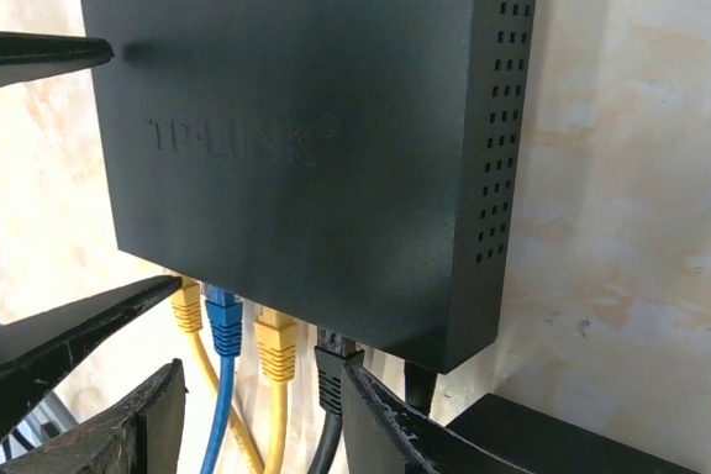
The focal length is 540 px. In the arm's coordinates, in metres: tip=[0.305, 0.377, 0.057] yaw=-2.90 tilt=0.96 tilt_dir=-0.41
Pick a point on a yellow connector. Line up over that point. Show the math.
Yellow connector: at (274, 326)
Going straight down, the gripper lands at: (319, 350)
Error right in the image ≈ -0.021 m
Error up in the image ≈ 0.001 m
Image right, in the arm's axes = (cos(yaw), sin(yaw)) = (cos(-2.90), sin(-2.90)) = (-0.971, -0.239)
Image up, in the arm's axes = (-sin(yaw), cos(yaw)) = (0.239, -0.971)
Move = error right · image right + error up · image up = -0.021 · (-0.971, -0.239) + 0.001 · (0.239, -0.971) = (0.021, 0.004) m
Target = tip + move = (0.305, 0.377) + (0.021, 0.004) = (0.326, 0.381) m
Length of the move = √(0.021² + 0.004²) = 0.021 m
Lined up already (within 0.02 m)? 0.021 ≥ 0.02, so no
